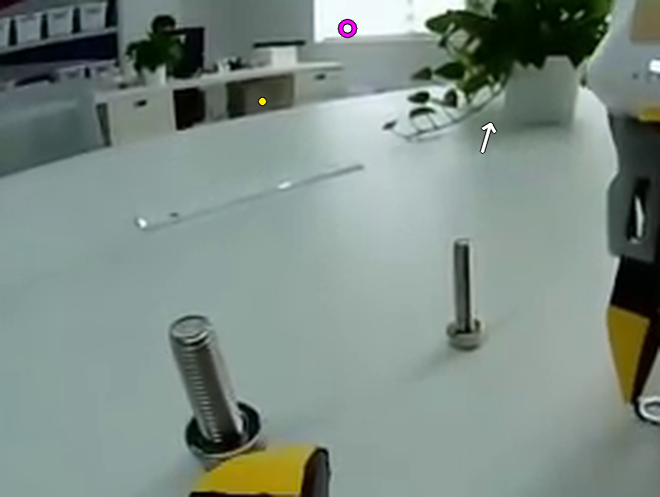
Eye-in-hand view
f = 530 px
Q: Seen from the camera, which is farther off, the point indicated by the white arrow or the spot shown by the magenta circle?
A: The spot shown by the magenta circle is deeper.
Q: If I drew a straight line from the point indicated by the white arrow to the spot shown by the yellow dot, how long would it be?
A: Estimated: 290.9cm.
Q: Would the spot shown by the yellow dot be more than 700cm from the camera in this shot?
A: No.
